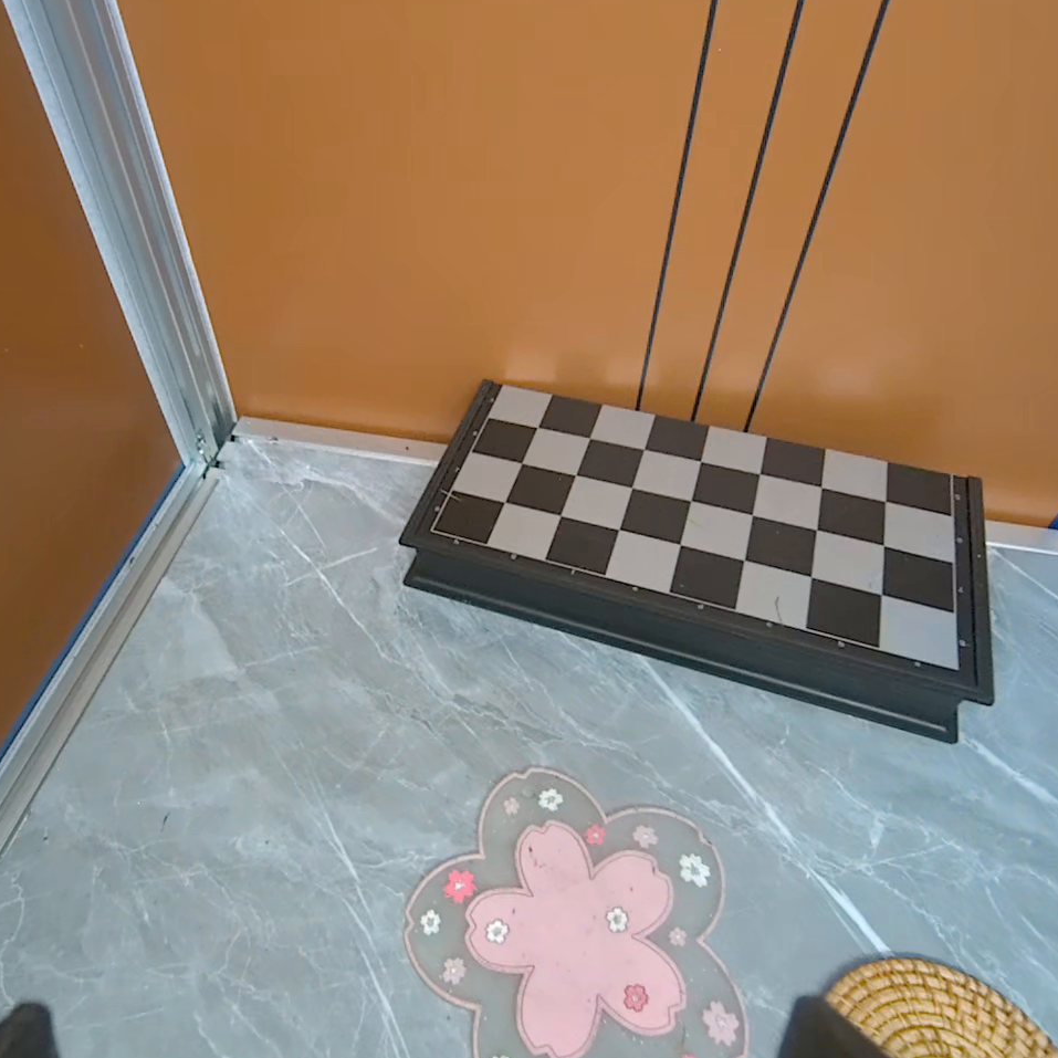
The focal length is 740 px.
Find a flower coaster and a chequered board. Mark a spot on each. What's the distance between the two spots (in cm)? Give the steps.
Flower coaster: pixel (553, 929), depth ≈ 34.9 cm
Chequered board: pixel (767, 529), depth ≈ 43.6 cm
Offset across the image ≈ 23.4 cm
Depth offset = 43.6 - 34.9 = 8.7 cm
Distance = √(offset across the image² + depth offset²) = √(23.4² + 8.7²) = 25.0 cm
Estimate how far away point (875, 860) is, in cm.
35.9
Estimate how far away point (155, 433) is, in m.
0.584
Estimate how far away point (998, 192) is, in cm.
37.4
